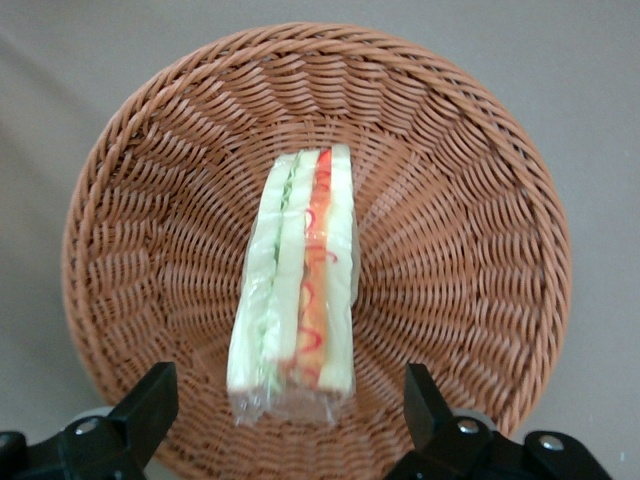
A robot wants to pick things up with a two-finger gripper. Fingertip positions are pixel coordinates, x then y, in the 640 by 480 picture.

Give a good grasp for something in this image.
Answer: [[223, 308], [369, 312]]

